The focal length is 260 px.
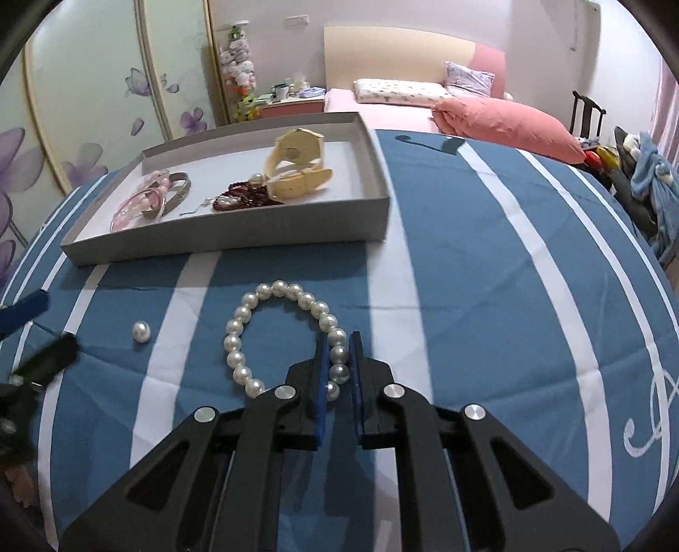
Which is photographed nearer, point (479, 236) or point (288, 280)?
point (288, 280)

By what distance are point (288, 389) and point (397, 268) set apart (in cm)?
10.7

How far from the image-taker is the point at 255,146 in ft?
0.953

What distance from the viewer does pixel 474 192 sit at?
21.8cm

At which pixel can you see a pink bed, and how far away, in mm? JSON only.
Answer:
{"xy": [501, 117], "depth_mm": 777}

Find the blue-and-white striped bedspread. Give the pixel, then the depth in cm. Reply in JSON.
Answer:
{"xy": [467, 263], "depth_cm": 16.1}

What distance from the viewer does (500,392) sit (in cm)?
10.5

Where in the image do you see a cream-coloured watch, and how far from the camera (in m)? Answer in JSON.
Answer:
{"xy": [295, 164], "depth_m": 0.249}

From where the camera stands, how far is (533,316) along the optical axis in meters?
0.131

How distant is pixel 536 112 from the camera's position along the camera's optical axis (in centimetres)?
79.8

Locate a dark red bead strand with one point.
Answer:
(244, 200)

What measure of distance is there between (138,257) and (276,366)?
0.158 meters

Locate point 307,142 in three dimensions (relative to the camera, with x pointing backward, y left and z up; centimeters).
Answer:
(-22.8, 3.0, 12.7)

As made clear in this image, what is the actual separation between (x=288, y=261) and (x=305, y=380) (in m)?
0.096

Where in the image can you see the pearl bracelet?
[282, 336]

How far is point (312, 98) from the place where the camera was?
59.03 inches

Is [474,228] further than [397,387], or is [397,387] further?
[474,228]

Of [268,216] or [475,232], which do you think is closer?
[268,216]

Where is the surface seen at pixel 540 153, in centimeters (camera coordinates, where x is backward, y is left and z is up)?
(-79.6, -87.3, 53.0)

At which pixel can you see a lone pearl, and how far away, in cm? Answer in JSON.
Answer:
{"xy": [256, 178], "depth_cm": 20.9}

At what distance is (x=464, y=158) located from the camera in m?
0.267

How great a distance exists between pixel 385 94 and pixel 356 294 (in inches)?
65.58

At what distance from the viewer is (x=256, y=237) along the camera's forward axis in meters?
0.166
